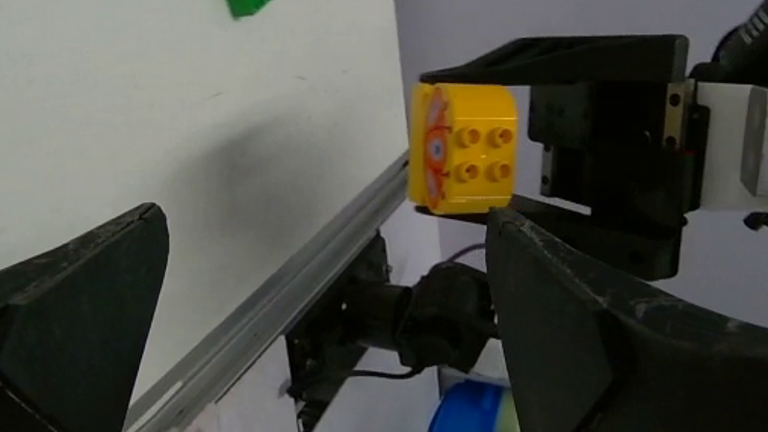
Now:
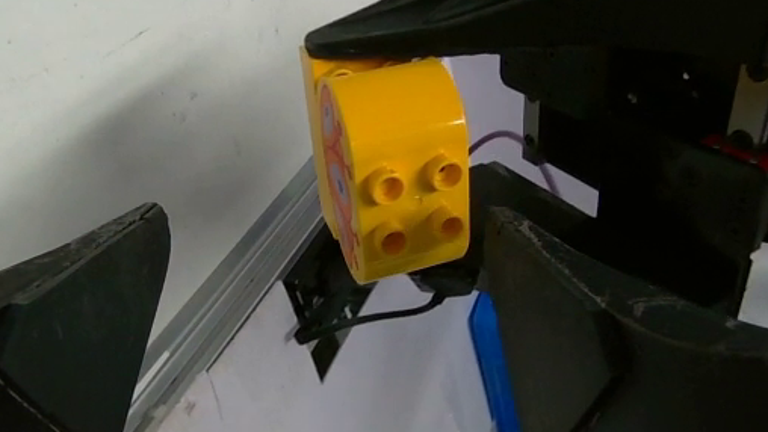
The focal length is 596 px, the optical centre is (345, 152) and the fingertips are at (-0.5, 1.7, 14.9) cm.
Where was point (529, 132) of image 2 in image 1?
[545, 173]
